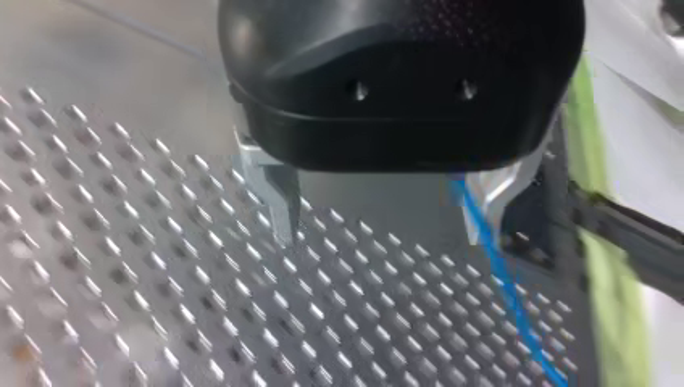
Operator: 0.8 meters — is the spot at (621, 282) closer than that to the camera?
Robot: yes
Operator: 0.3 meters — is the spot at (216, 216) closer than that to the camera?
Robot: yes
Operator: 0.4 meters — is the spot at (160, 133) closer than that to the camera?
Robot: yes
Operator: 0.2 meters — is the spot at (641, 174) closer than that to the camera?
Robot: no
